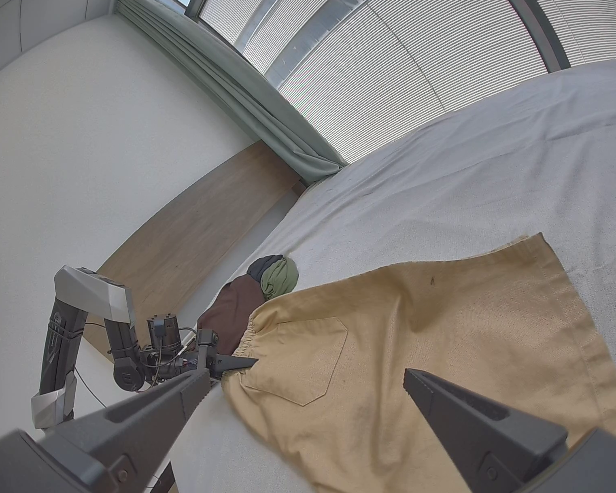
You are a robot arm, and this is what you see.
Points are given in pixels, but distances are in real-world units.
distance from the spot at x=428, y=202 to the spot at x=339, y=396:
36 cm
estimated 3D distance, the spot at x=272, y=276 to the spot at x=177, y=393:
47 cm
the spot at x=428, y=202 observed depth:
36 cm
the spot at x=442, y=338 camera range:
17 cm
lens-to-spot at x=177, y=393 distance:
6 cm
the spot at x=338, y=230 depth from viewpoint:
54 cm
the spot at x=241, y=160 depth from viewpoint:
122 cm
